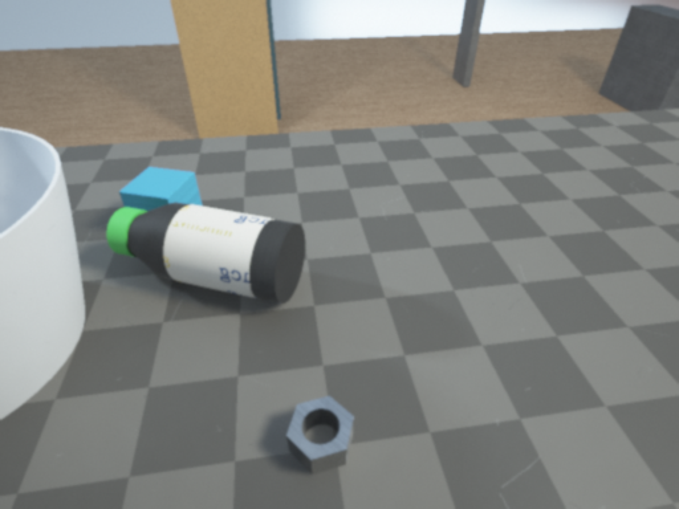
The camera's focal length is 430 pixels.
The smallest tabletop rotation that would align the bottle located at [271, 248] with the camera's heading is 73°.
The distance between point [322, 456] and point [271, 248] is 10.5cm.
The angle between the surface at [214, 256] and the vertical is 32°.
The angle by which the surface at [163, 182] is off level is 0°.
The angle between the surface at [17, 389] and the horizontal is 76°.
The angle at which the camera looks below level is 39°.
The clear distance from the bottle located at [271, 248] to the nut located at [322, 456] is 6.4cm.
